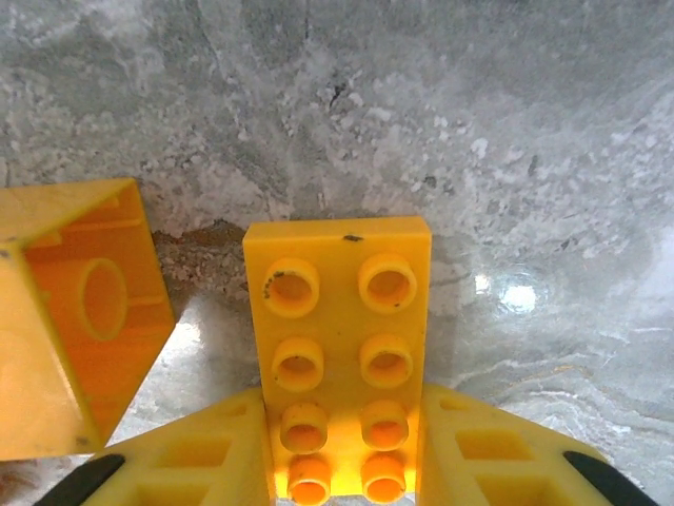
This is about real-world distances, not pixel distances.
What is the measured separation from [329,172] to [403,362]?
3.7 cm

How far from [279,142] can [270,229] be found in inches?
0.59

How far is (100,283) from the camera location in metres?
0.064

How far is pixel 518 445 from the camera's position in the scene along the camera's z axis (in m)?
0.066

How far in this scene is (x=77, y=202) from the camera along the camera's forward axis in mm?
60

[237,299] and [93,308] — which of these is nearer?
[93,308]

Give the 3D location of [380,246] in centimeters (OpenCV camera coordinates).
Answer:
(0.7, -0.1, 6.8)

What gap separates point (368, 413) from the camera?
3.12 inches

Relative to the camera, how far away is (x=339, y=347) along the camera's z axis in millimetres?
75

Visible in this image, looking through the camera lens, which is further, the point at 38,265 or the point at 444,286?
the point at 444,286

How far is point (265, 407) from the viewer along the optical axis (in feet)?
0.266

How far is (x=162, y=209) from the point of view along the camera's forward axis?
0.075 metres

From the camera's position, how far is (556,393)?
0.312 feet

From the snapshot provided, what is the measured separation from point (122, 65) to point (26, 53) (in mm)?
15

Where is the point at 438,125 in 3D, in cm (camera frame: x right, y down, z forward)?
(1.7, -2.2, 7.1)

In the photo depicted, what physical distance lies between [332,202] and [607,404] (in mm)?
82

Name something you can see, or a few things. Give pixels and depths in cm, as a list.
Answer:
- oblong orange lego [339,317]: 7.3 cm
